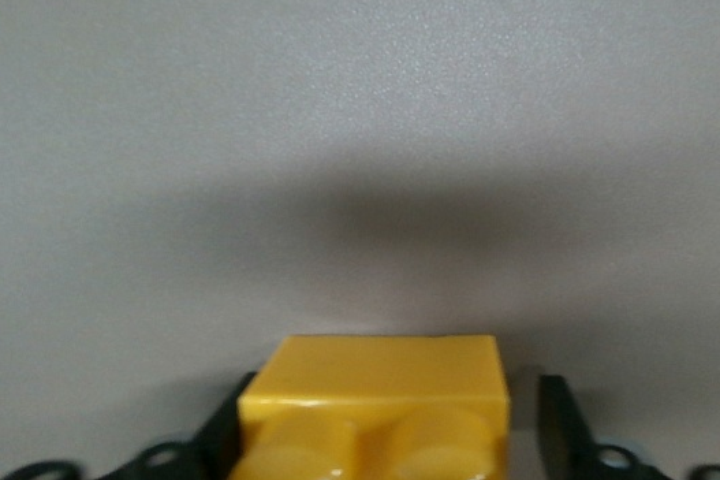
The arm's lateral step to align the jaws with the block seen at (375, 424) is 0.4 cm to the left.
